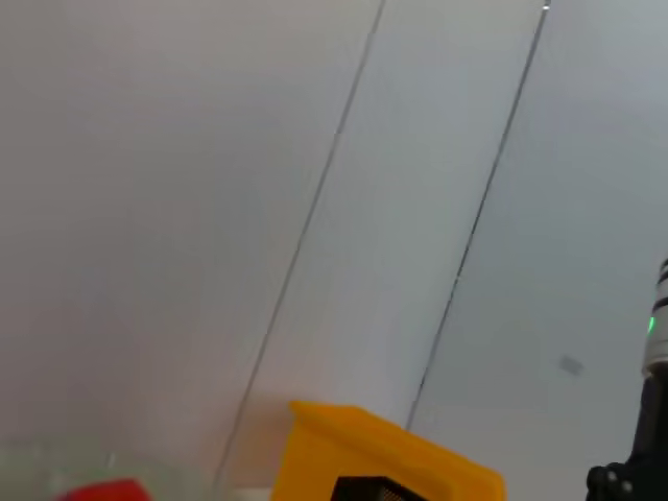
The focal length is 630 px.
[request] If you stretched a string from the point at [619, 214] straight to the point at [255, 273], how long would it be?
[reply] 51.5 cm
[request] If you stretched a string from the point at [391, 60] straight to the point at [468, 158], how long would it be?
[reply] 24.8 cm
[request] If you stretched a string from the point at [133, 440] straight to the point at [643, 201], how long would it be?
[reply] 71.3 cm
